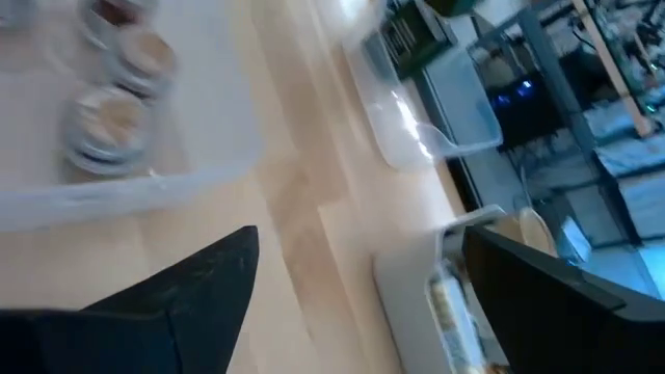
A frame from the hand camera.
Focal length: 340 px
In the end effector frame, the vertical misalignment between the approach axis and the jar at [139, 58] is 0.057m up.
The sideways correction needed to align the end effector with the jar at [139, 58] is 0.117m to the left.
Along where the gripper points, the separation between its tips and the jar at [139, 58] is 0.101m.
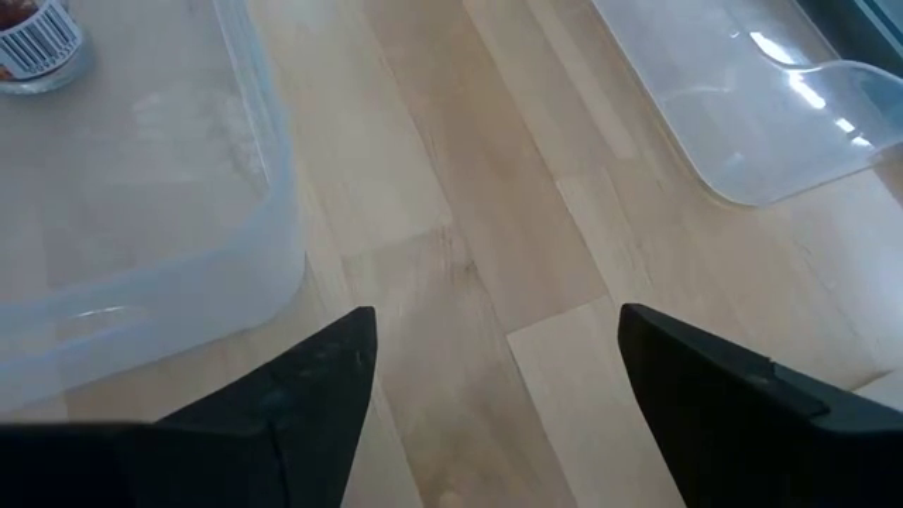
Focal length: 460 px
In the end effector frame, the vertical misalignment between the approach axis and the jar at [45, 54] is 0.066m up.
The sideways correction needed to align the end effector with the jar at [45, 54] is 0.158m to the left.
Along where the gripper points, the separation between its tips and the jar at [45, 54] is 0.084m.
